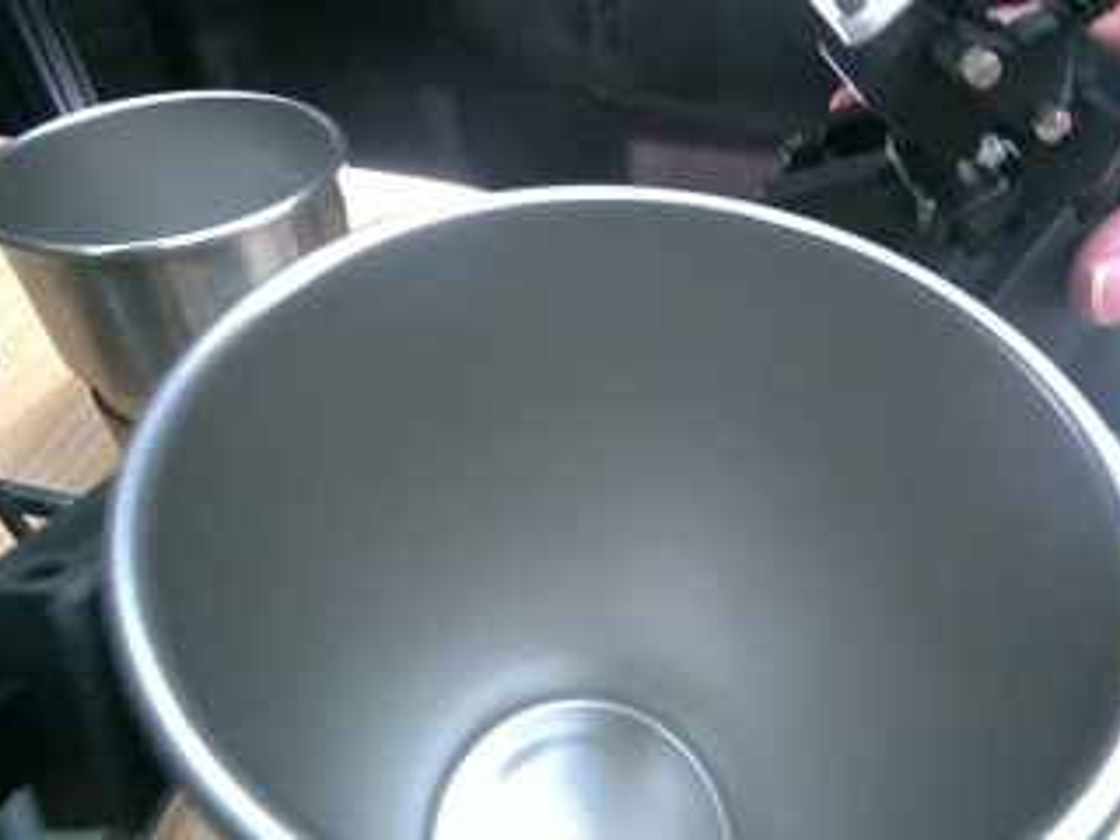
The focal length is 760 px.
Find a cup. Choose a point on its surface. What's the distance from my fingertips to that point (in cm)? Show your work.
Where the fingertips would meet: at (628, 471), depth ≈ 11.4 cm
Cup: at (162, 194), depth ≈ 20.0 cm
Forward = object depth − fingertip depth = 20.0 − 11.4 = 8.6 cm
Right of the fingertips ≈ -11.6 cm
Down from the fingertips ≈ -6.7 cm
Total distance = √(forward² + right² + down²) = √(8.6² + (-11.6)² + (-6.7)²) = 15.9 cm
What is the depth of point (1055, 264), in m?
0.153
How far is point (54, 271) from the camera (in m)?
0.143
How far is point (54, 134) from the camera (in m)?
0.178
